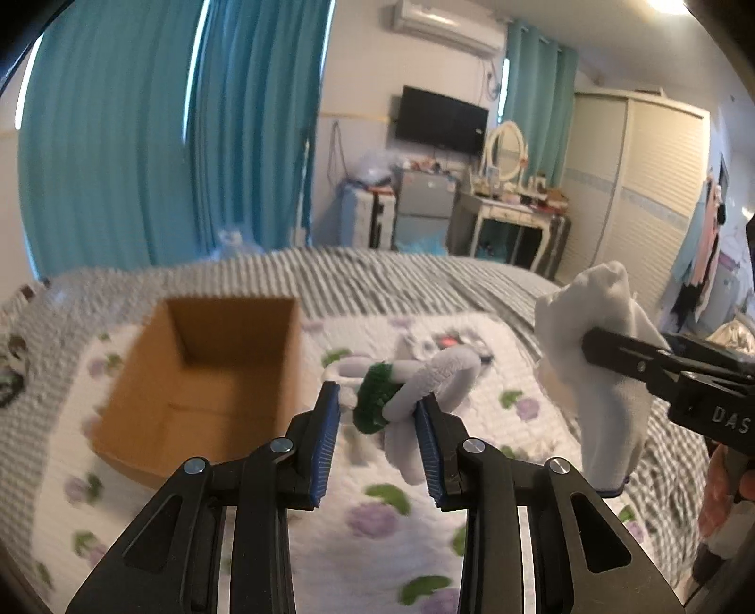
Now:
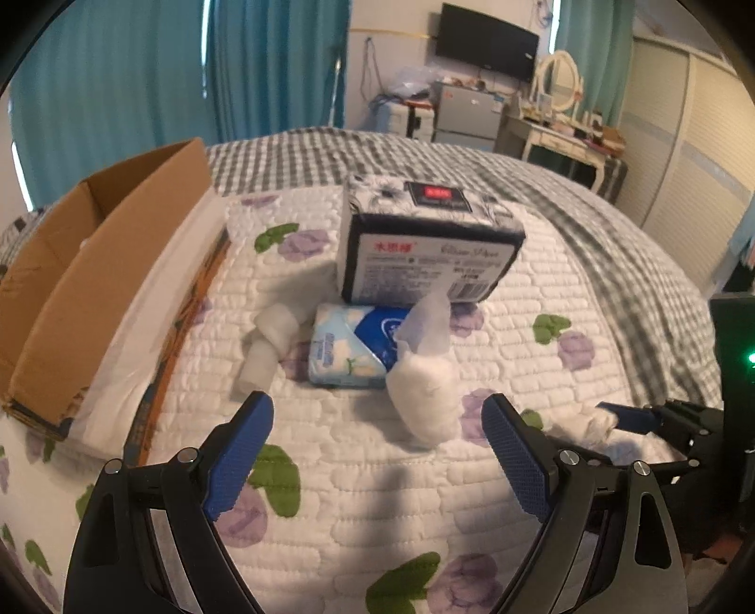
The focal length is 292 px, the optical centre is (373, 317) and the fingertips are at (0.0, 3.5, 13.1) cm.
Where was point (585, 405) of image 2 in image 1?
[537, 438]
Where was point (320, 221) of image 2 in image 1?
[362, 346]
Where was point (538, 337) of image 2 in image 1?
[503, 405]
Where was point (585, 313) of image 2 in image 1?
[532, 384]
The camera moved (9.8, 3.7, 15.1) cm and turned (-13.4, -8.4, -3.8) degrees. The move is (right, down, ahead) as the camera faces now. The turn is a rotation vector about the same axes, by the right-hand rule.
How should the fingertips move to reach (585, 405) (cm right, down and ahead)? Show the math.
In image 1: (537, 438)
Lens distortion: too large to triangulate
Estimated depth ≈ 18.0 cm
Right of the camera ≈ 16.9 cm
Down from the camera ≈ 7.0 cm
From the fingertips = (right, down, depth) - fingertips = (16.9, 7.0, 18.0) - (0.0, 3.5, 13.1) = (16.9, 3.5, 4.9) cm
If I closed now, would that point be between the fingertips? no
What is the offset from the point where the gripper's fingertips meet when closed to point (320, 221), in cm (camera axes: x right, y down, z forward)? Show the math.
In image 1: (362, 346)
Lens distortion: small
With the camera's turn undone = (362, 346) rotated by (13.4, 8.4, 3.8) degrees = (406, 278)
Parallax in x = 406 - 320 = 86 px
Pixels from centre = 406 - 373 = 33 px
Depth = (focal length · move right - pixels from centre · move ahead) / parallax = (292 · 9.8 - 33 · 15.1) / 86 = (2861.6 - 498.3) / 86 = 2363.3 / 86 = 27.5 cm
Right of the camera ≈ -5.3 cm
Down from the camera ≈ -9.5 cm
From the fingertips = (right, down, depth) - fingertips = (-5.3, -9.5, 27.5) - (0.0, 3.5, 13.1) = (-5.3, -13.0, 14.4) cm
If I closed now, would that point be between the fingertips? no
